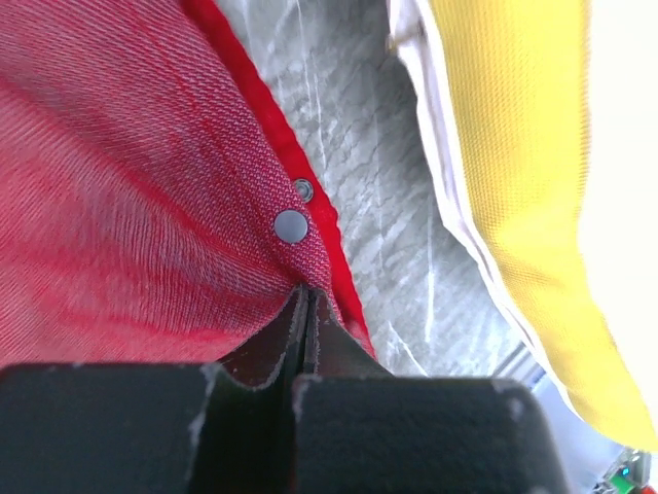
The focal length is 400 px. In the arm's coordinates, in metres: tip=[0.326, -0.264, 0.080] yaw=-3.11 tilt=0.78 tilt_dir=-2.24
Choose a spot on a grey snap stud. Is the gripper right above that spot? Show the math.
Grey snap stud: at (291, 225)
Spot straight below the gripper: (300, 289)
Error right in the picture ≈ -0.001 m
Error up in the picture ≈ 0.025 m
Picture right, in the arm's axes = (cos(yaw), sin(yaw)) = (cos(-3.11), sin(-3.11)) = (-1.000, -0.032)
Picture up, in the arm's axes = (-sin(yaw), cos(yaw)) = (0.032, -1.000)
Move = error right × picture right + error up × picture up = -0.001 × (-1.000, -0.032) + 0.025 × (0.032, -1.000) = (0.002, -0.025) m
Target = tip + move = (0.326, -0.264) + (0.002, -0.025) = (0.328, -0.289) m
Length of the move = √(0.002² + (-0.025)²) = 0.025 m
Lined up (within 0.02 m)? 0.025 ≥ 0.02, so no
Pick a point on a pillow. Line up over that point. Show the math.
Pillow: at (538, 102)
Spot straight below the gripper: (300, 289)
Error right in the picture ≈ 0.046 m
Error up in the picture ≈ 0.068 m
Picture right, in the arm's axes = (cos(yaw), sin(yaw)) = (cos(-3.11), sin(-3.11)) = (-1.000, -0.032)
Picture up, in the arm's axes = (-sin(yaw), cos(yaw)) = (0.032, -1.000)
Move = error right × picture right + error up × picture up = 0.046 × (-1.000, -0.032) + 0.068 × (0.032, -1.000) = (-0.044, -0.069) m
Target = tip + move = (0.326, -0.264) + (-0.044, -0.069) = (0.282, -0.333) m
Length of the move = √((-0.044)² + (-0.069)²) = 0.082 m
Lined up already (within 0.02 m)? 0.082 ≥ 0.02, so no
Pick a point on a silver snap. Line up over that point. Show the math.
Silver snap: at (306, 189)
Spot straight below the gripper: (300, 289)
Error right in the picture ≈ 0.016 m
Error up in the picture ≈ 0.034 m
Picture right, in the arm's axes = (cos(yaw), sin(yaw)) = (cos(-3.11), sin(-3.11)) = (-1.000, -0.032)
Picture up, in the arm's axes = (-sin(yaw), cos(yaw)) = (0.032, -1.000)
Move = error right × picture right + error up × picture up = 0.016 × (-1.000, -0.032) + 0.034 × (0.032, -1.000) = (-0.015, -0.035) m
Target = tip + move = (0.326, -0.264) + (-0.015, -0.035) = (0.311, -0.299) m
Length of the move = √((-0.015)² + (-0.035)²) = 0.038 m
Lined up already (within 0.02 m)? 0.038 ≥ 0.02, so no
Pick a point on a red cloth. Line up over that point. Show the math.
Red cloth: at (151, 156)
Spot straight below the gripper: (300, 289)
Error right in the picture ≈ -0.042 m
Error up in the picture ≈ 0.049 m
Picture right, in the arm's axes = (cos(yaw), sin(yaw)) = (cos(-3.11), sin(-3.11)) = (-1.000, -0.032)
Picture up, in the arm's axes = (-sin(yaw), cos(yaw)) = (0.032, -1.000)
Move = error right × picture right + error up × picture up = -0.042 × (-1.000, -0.032) + 0.049 × (0.032, -1.000) = (0.044, -0.048) m
Target = tip + move = (0.326, -0.264) + (0.044, -0.048) = (0.370, -0.312) m
Length of the move = √(0.044² + (-0.048)²) = 0.065 m
Lined up already (within 0.02 m)? 0.065 ≥ 0.02, so no
